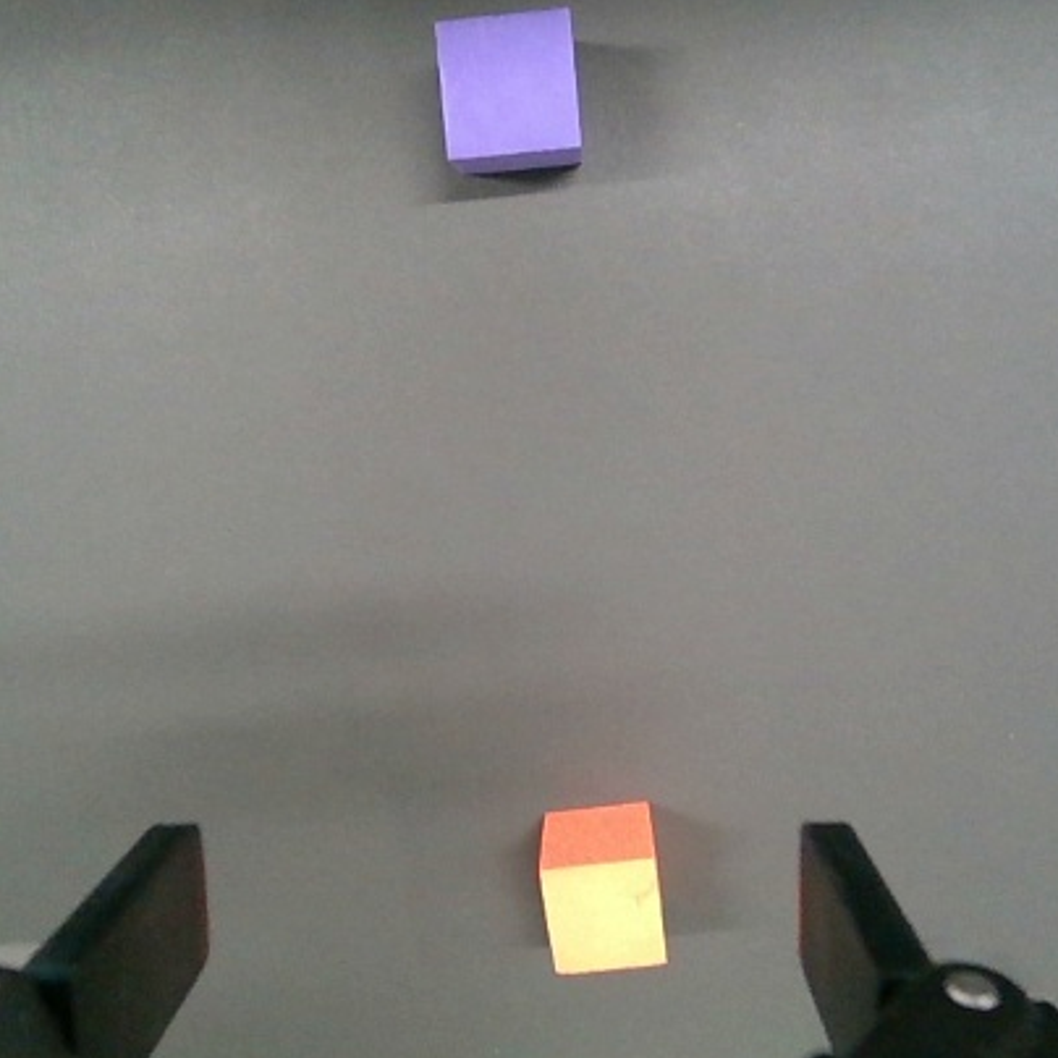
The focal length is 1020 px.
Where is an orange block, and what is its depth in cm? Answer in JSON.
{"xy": [603, 886], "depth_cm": 53.2}
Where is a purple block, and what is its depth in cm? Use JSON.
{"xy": [509, 85], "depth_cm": 44.7}
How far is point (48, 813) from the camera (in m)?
0.593
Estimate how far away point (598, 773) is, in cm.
57.4
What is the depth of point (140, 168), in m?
0.517
